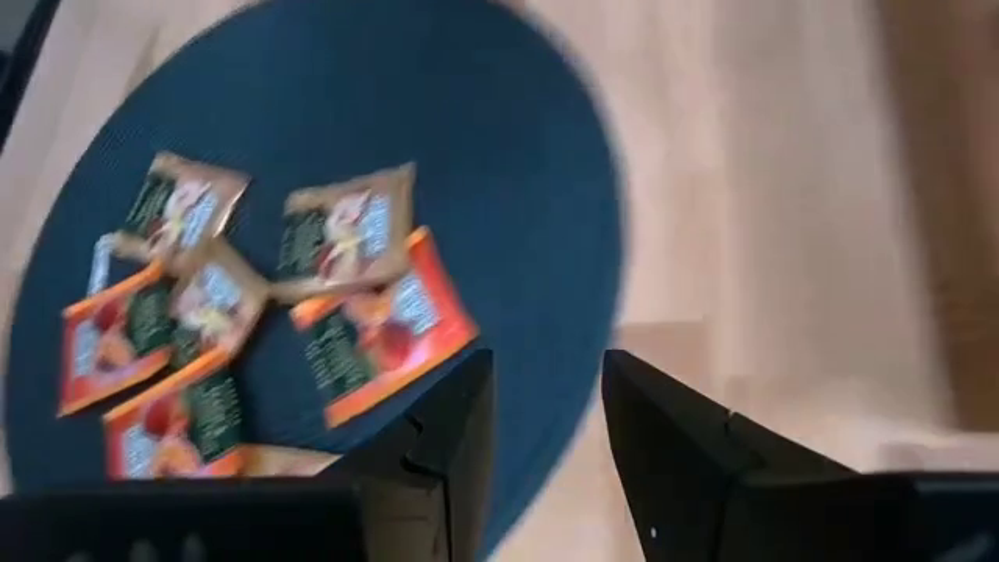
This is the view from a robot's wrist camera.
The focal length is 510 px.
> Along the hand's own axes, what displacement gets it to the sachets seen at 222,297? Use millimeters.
left: 161 millimeters, down: 44 millimeters, forward: 147 millimeters
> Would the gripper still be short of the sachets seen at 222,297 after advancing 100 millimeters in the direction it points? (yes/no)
yes
